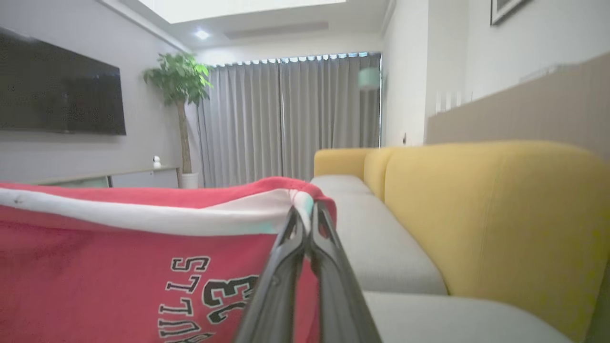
Q: What's the depth of the low cabinet seen at (134,179) in this frame? (in cm)
A: 235
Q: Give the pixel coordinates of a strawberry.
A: No strawberry in view.
Q: For this image, determine the depth of pixel (371,117). (in cm)
A: 369
Q: Where in the image can you see the potted plant?
A: (178,85)
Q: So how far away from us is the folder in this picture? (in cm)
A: Not in the image.
